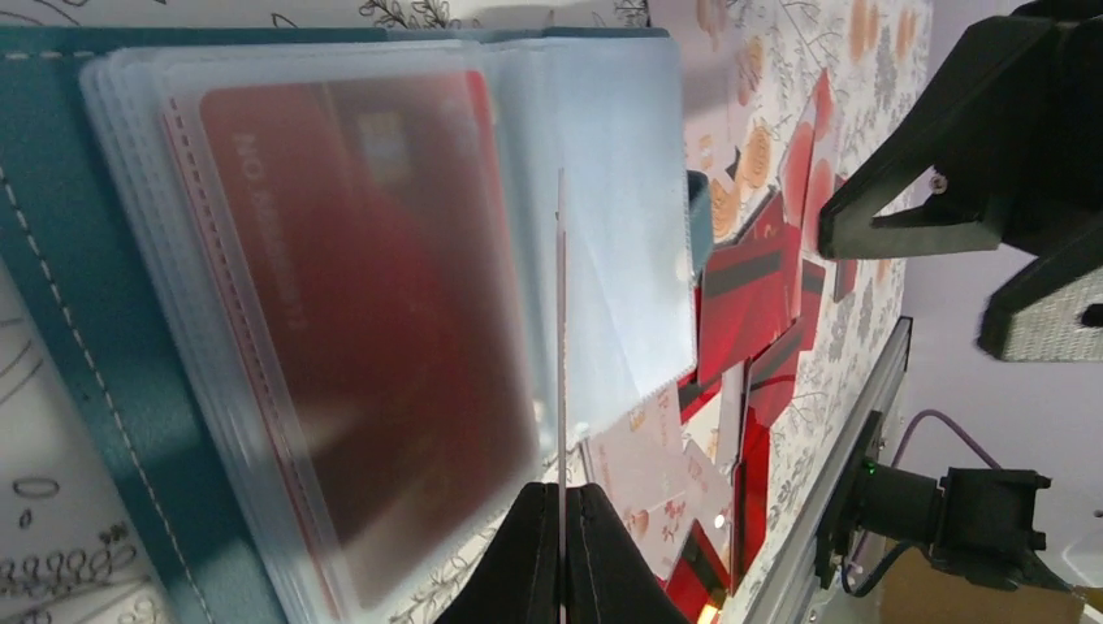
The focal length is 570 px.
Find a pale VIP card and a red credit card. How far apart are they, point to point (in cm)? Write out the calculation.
Pale VIP card: pixel (710, 494), depth ≈ 25.8 cm
Red credit card: pixel (358, 161), depth ≈ 8.6 cm
Difference across the image ≈ 14.8 cm
Depth difference = 25.8 - 8.6 = 17.2 cm
Distance = √(difference across the image² + depth difference²) = √(14.8² + 17.2²) = 22.7 cm
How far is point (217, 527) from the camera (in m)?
0.088
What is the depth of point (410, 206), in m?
0.095
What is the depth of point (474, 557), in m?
0.138
